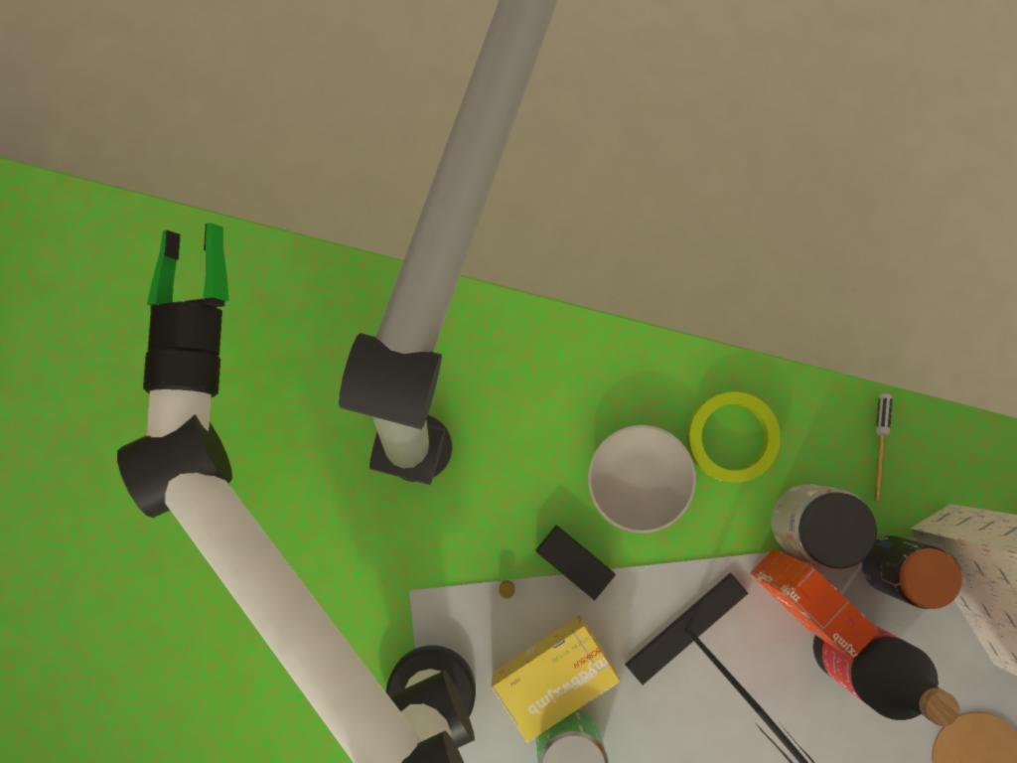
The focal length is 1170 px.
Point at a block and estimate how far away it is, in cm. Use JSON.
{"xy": [575, 562], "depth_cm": 132.1}
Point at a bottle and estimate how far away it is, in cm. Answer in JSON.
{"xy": [890, 679], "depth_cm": 112.3}
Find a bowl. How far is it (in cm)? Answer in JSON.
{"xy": [642, 479], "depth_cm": 135.0}
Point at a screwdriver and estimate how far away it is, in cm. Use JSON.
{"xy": [883, 432], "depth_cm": 134.1}
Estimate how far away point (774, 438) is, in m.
1.332
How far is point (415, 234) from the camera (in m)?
0.903
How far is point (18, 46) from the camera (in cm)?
201.6
